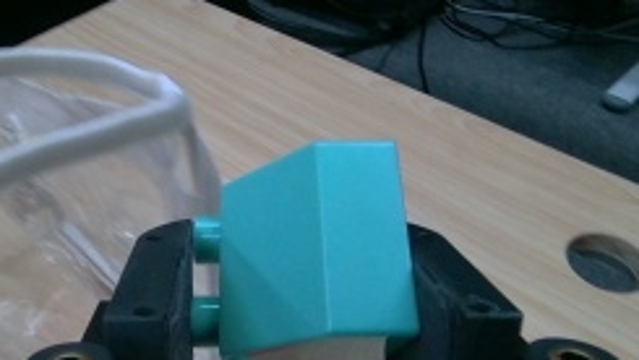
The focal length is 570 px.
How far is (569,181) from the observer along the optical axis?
44.0cm

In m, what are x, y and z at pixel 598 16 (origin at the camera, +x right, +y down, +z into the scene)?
(0.808, -0.474, 1.840)

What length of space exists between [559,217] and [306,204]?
1.204 ft

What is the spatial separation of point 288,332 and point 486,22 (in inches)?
77.50

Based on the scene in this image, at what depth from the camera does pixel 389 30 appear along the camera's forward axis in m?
1.804

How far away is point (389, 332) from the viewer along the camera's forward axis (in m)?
0.081

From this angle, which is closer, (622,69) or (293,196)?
(293,196)

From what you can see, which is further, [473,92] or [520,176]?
[473,92]

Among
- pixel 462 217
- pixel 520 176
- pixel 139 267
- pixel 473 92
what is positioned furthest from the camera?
pixel 473 92

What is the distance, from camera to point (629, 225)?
41.1cm

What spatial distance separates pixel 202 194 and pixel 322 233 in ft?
0.318

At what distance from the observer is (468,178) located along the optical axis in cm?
43.8

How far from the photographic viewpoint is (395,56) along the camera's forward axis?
1.757m

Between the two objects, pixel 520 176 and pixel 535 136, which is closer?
pixel 520 176

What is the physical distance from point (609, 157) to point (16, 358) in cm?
143.7

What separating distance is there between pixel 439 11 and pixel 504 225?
1.619 metres

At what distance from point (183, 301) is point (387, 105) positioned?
0.435m

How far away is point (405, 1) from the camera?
1.713 meters

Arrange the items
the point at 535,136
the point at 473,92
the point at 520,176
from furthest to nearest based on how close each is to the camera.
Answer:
1. the point at 473,92
2. the point at 535,136
3. the point at 520,176

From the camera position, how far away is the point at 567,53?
1.789m

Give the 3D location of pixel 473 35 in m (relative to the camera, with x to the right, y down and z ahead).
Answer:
(0.458, -0.436, 1.850)

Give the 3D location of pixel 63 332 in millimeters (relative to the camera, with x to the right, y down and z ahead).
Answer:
(-154, 92, 320)

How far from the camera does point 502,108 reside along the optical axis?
5.194ft
